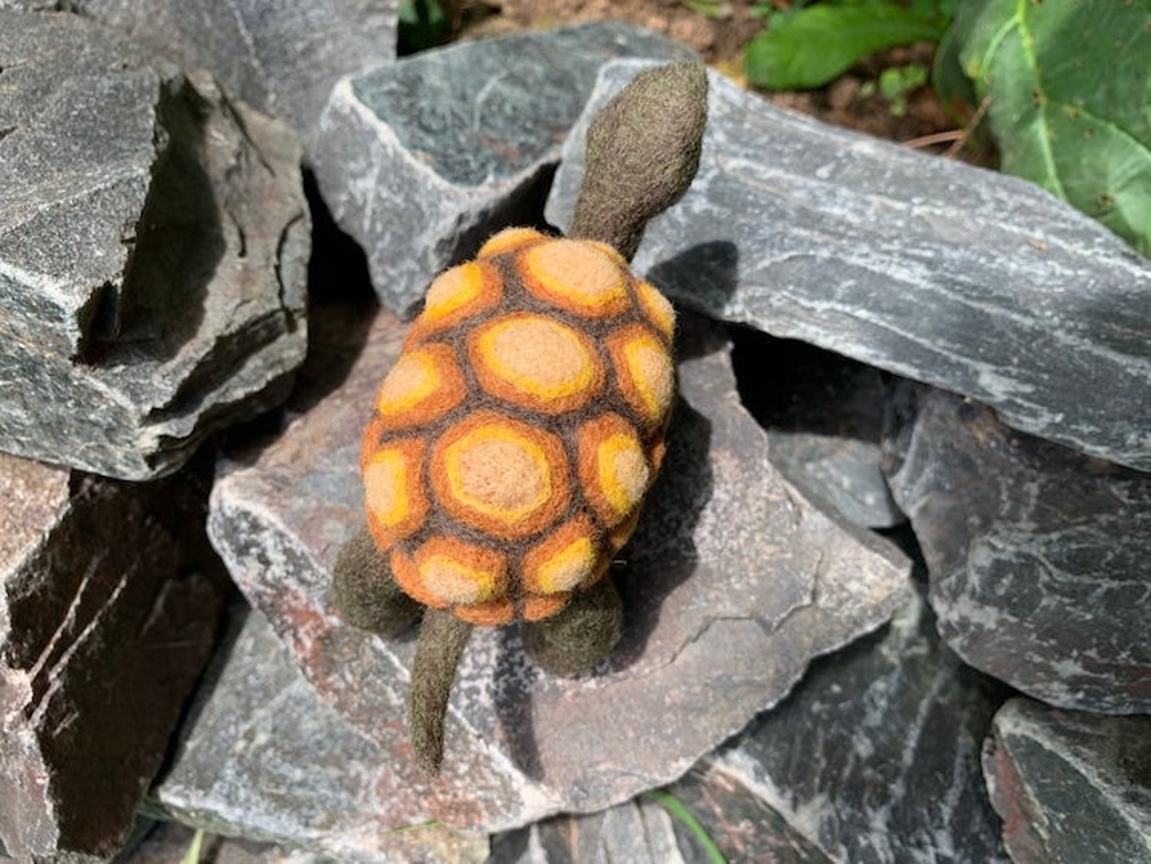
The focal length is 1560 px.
Does the layered shale rock @ <676, 583> measure less than 0.09 m from side to side? Write 1 for yes and 0 for no. 0
What is the true length of the felted wool turtle figurine @ <525, 419>, not its size in pixels (meters)? Approximately 0.119 m
Work out which of the felted wool turtle figurine @ <525, 419> and the layered shale rock @ <676, 583> is closer to the camera. The felted wool turtle figurine
What is the distance between the layered shale rock @ <676, 583> and the felted wool turtle figurine @ <525, 419>, measured point to point (meters)? Approximately 0.085 m
